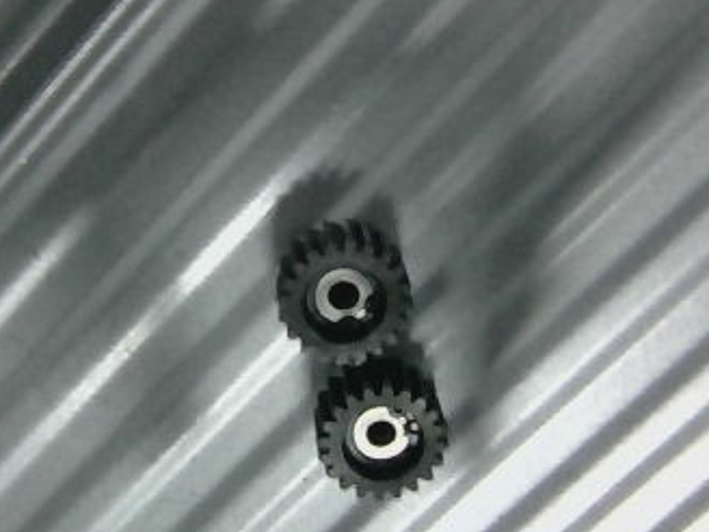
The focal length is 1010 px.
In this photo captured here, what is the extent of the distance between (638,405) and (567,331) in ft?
0.060

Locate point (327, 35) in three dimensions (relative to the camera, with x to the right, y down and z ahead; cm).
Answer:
(-0.4, -3.6, 15.6)

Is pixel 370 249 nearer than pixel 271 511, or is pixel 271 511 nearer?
pixel 370 249

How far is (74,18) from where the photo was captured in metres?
0.154

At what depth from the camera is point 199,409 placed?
17.3 cm

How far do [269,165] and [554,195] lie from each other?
4.6 centimetres

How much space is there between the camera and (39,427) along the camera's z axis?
0.569ft

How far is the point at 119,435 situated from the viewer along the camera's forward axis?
174 mm

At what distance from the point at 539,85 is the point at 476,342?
0.143ft

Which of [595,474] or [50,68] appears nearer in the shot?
[50,68]

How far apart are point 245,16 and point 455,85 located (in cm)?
3.5

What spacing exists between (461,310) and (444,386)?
14 millimetres

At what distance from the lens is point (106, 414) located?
0.568ft

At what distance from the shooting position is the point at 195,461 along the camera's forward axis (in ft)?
0.577

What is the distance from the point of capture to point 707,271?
0.551 ft

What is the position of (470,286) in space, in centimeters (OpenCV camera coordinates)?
(1.9, 0.3, 16.8)

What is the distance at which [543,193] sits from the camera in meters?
0.164

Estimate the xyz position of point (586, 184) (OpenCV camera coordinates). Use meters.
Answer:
(0.037, -0.013, 0.164)

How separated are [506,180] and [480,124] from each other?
10 millimetres

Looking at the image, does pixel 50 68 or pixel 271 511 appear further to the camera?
pixel 271 511

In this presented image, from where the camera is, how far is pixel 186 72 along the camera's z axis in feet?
0.516
